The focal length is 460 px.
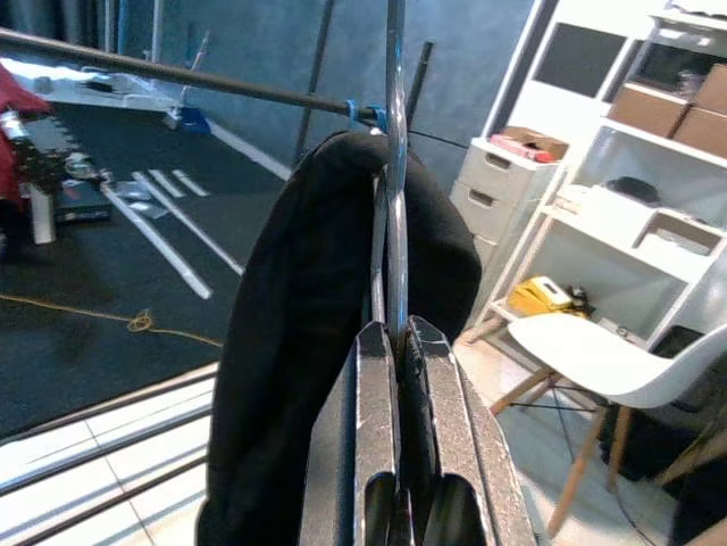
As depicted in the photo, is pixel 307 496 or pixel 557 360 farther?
pixel 557 360

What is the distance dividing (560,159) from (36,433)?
67.83 inches

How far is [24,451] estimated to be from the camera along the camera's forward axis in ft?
3.16

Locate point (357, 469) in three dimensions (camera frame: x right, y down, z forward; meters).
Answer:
(-0.001, 0.028, 0.064)

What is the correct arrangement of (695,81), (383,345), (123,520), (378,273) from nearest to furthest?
(383,345) → (378,273) → (123,520) → (695,81)

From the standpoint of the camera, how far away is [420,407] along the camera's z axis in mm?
76

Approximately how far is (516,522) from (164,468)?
116.1 centimetres

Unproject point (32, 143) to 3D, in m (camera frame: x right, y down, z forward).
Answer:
(-0.865, -0.334, 1.193)

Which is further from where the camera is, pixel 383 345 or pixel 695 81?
pixel 695 81

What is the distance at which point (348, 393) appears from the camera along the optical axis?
7.6cm

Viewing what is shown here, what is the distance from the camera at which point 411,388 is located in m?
0.08

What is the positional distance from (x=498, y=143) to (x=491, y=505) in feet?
5.37

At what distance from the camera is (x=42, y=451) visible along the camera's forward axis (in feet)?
3.20

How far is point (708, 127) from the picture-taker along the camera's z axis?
1218mm

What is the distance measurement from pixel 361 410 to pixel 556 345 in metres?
1.21

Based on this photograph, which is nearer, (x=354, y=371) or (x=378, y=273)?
(x=354, y=371)

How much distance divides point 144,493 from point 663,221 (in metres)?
1.54

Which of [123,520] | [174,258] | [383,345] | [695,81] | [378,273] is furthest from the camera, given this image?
[174,258]

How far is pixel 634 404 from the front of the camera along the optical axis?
3.443ft

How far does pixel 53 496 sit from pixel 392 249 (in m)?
1.12

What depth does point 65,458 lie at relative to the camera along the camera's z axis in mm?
972

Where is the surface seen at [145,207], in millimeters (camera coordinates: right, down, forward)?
(-921, -272, 1933)

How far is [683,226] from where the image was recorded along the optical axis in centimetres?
132.1
